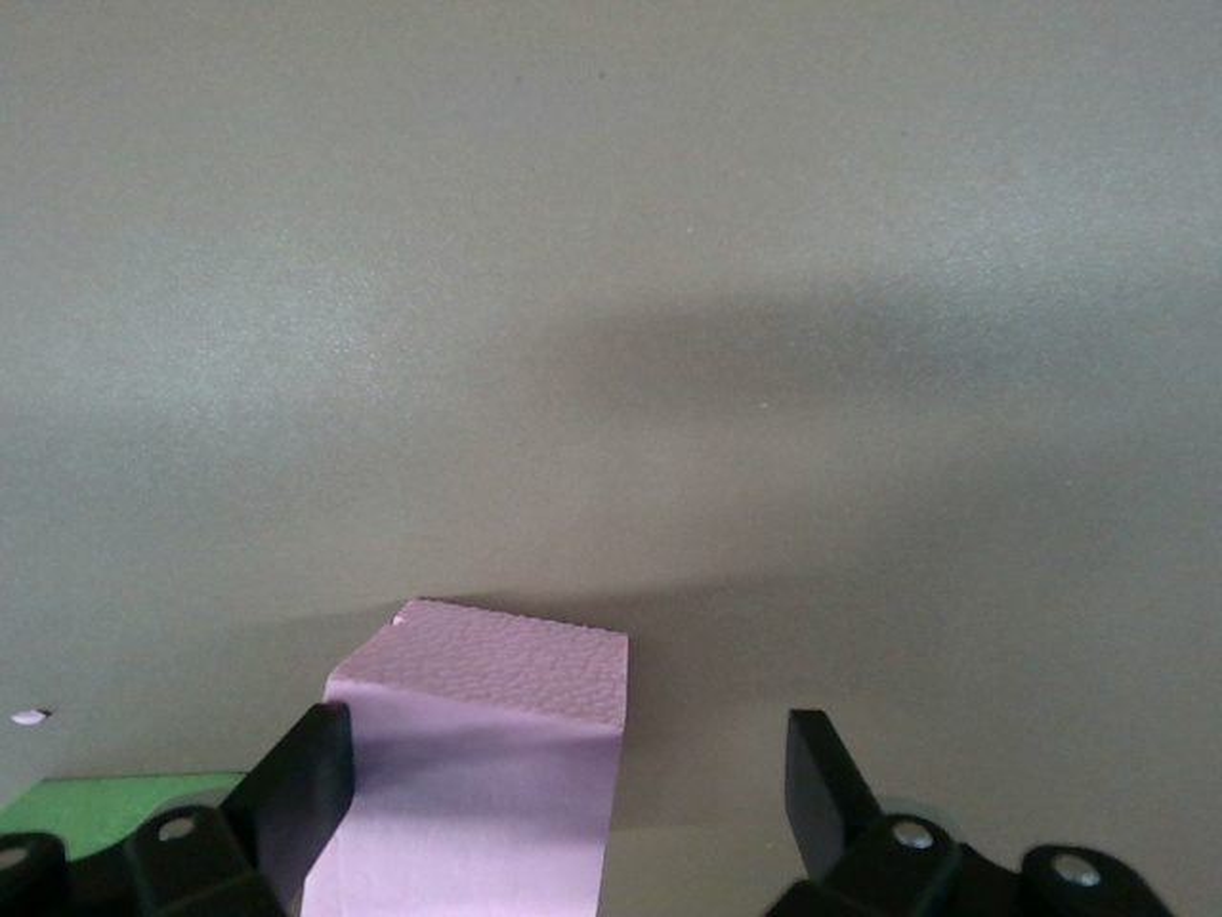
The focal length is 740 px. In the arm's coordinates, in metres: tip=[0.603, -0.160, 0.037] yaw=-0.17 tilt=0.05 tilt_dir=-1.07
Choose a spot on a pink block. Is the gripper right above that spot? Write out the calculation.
Pink block: pixel (478, 755)
Where the gripper would land: (570, 746)
Offset right in the picture: about -0.017 m
Offset up in the picture: about 0.008 m
Picture right, in the arm's axes = (cos(yaw), sin(yaw)) = (cos(-0.17), sin(-0.17)) = (0.986, -0.169)
Picture up, in the arm's axes = (-sin(yaw), cos(yaw)) = (0.169, 0.986)
Move = offset right * picture right + offset up * picture up = -0.017 * (0.986, -0.169) + 0.008 * (0.169, 0.986) = (-0.015, 0.011) m
Goal = tip + move = (0.603, -0.160) + (-0.015, 0.011) = (0.588, -0.149) m
Length of the move = sqrt((-0.015)^2 + 0.011^2) = 0.019 m
Lined up (within 0.02 m)? 0.019 < 0.02, so yes
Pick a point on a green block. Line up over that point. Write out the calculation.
Green block: pixel (94, 803)
Where the gripper would land: (570, 746)
Offset right in the picture: about -0.126 m
Offset up in the picture: about -0.027 m
Picture right, in the arm's axes = (cos(yaw), sin(yaw)) = (cos(-0.17), sin(-0.17)) = (0.986, -0.169)
Picture up, in the arm's axes = (-sin(yaw), cos(yaw)) = (0.169, 0.986)
Move = offset right * picture right + offset up * picture up = -0.126 * (0.986, -0.169) + (-0.027) * (0.169, 0.986) = (-0.129, -0.005) m
Goal = tip + move = (0.603, -0.160) + (-0.129, -0.005) = (0.474, -0.165) m
Length of the move = sqrt((-0.129)^2 + (-0.005)^2) = 0.129 m
Already lined up (within 0.02 m)? 0.129 >= 0.02, so no
